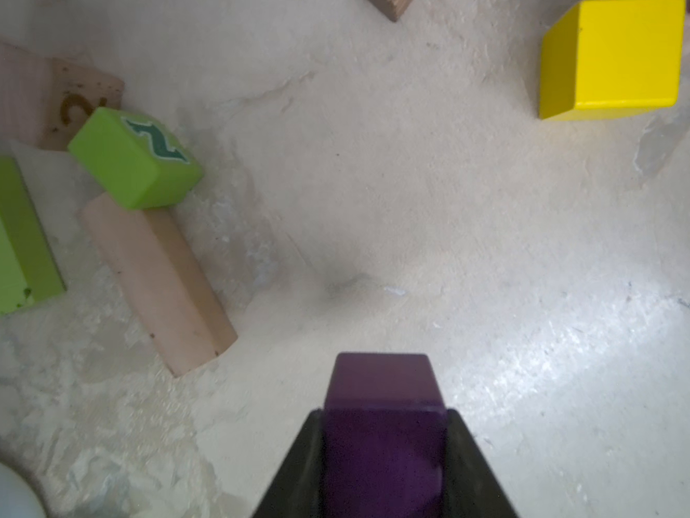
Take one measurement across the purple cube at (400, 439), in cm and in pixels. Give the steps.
Real span ≈ 2.8 cm
Opposite edges: (324, 438), (445, 440)
Apparent span = √((445 − 324)² + (440 − 438)²) = 121 px
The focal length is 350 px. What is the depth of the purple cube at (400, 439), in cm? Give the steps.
Distance from the camera = focal length × real span ÷ apparent span = 350 × 2.8 ÷ 121 = 8.1 cm
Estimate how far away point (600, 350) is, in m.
0.146
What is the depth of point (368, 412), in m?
0.081
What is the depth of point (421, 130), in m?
0.139
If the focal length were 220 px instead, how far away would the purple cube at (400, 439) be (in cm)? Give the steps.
Distance from the camera = focal length × real span ÷ apparent span = 220 × 2.8 ÷ 121 = 5.1 cm
